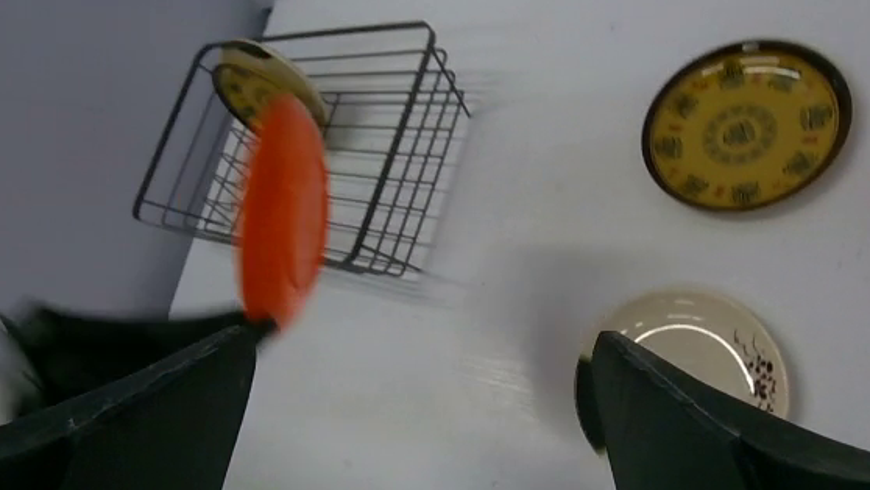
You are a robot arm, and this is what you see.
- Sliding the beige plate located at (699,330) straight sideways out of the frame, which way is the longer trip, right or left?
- Left
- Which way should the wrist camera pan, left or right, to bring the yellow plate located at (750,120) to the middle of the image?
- Right
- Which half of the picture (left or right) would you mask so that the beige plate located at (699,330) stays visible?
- Left
